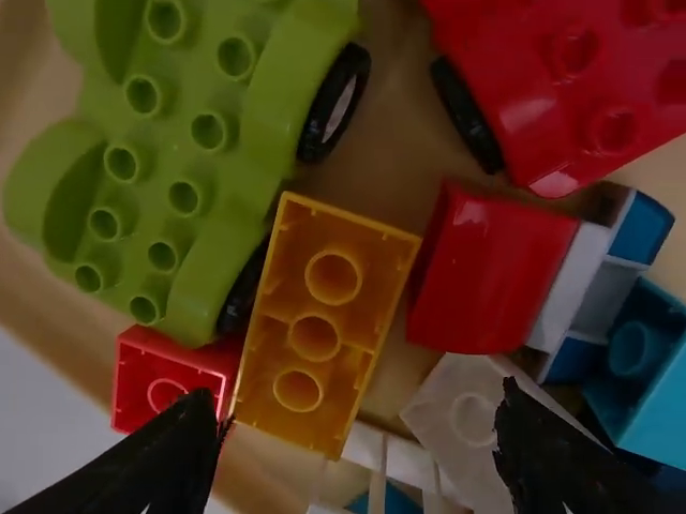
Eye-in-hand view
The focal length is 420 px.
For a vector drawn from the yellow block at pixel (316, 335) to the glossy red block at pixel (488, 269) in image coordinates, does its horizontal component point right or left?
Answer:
Right.
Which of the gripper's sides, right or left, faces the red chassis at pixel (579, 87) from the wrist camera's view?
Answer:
Right.
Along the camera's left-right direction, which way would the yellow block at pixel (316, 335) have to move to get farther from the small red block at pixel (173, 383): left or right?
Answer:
Right.
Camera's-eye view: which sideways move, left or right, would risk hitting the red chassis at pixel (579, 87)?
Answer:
Right.
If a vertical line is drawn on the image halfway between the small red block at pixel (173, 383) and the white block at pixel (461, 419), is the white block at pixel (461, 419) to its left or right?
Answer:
Right.
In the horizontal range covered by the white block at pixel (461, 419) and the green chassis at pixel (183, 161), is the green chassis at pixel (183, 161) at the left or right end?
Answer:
Left.
